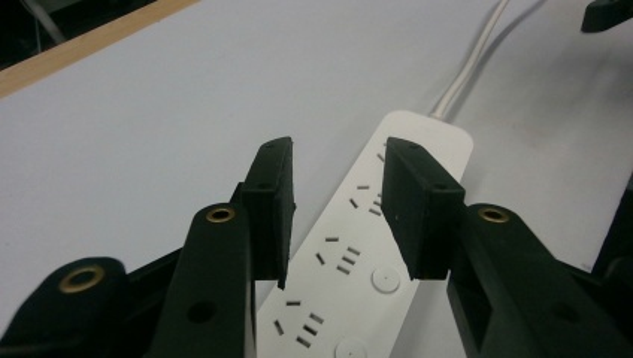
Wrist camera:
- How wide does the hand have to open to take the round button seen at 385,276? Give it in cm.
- Something like 1.4 centimeters.
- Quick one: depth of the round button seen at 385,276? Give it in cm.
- It's about 17.7 centimeters away.
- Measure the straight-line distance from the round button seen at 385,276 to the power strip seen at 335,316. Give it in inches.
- About 1.4 inches apart.
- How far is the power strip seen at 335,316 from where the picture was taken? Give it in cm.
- Estimated at 16.7 centimeters.
